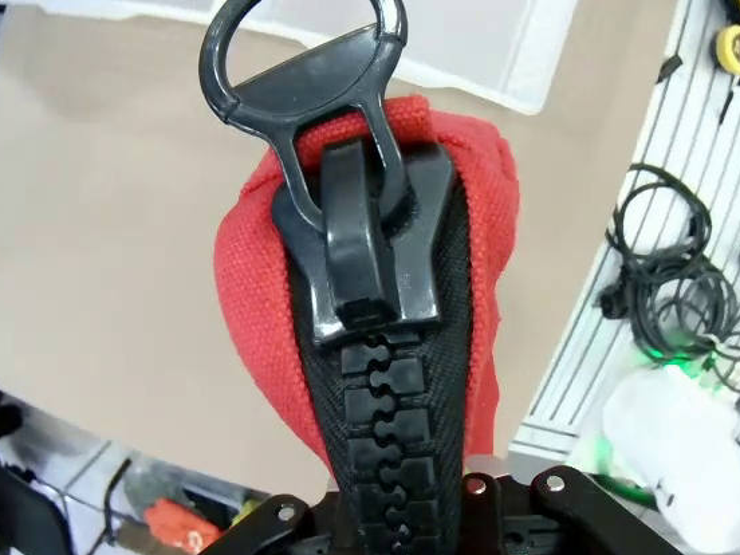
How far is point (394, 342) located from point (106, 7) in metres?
0.332

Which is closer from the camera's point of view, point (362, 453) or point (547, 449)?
point (362, 453)

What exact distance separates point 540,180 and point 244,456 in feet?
1.246

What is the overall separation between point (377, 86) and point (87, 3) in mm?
313

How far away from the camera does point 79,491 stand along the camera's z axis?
64.55 inches

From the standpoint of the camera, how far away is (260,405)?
0.439 meters

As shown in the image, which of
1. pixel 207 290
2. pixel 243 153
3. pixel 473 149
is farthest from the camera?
pixel 207 290

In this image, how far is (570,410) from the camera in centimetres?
59.1

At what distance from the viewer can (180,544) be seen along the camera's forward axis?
4.746 ft

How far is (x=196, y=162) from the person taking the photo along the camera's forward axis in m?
0.373

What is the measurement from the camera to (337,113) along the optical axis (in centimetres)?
8.6

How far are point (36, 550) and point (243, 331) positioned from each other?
1.939 m

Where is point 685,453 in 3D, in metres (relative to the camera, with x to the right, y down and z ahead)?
(0.335, 0.184, 0.417)

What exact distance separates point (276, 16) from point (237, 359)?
0.960 ft

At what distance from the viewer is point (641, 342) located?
1.723ft

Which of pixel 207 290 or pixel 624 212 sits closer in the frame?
pixel 207 290

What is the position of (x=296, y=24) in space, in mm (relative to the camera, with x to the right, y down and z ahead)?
(-56, -191, 333)

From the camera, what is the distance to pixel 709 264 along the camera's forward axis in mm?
499

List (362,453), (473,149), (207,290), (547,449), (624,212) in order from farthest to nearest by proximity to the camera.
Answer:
(547,449) > (624,212) > (207,290) > (473,149) > (362,453)

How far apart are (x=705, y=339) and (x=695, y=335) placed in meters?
0.015

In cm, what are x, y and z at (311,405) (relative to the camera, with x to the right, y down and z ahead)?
(-1.1, 2.3, 8.5)

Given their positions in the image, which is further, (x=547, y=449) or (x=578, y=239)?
(x=547, y=449)

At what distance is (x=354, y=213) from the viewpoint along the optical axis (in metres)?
0.075
